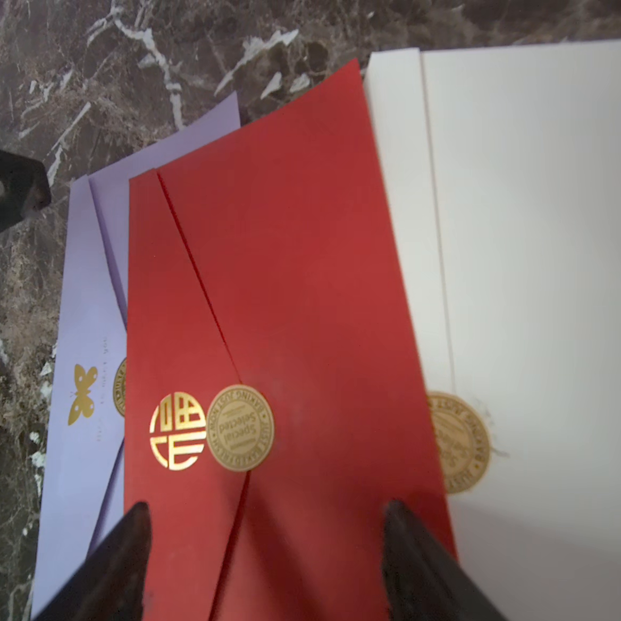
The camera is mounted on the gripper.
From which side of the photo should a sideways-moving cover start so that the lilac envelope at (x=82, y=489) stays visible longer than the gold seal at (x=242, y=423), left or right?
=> right
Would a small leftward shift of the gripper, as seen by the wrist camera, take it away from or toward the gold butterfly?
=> toward
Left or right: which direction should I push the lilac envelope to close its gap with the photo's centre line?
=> right
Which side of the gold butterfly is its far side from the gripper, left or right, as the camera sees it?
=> left
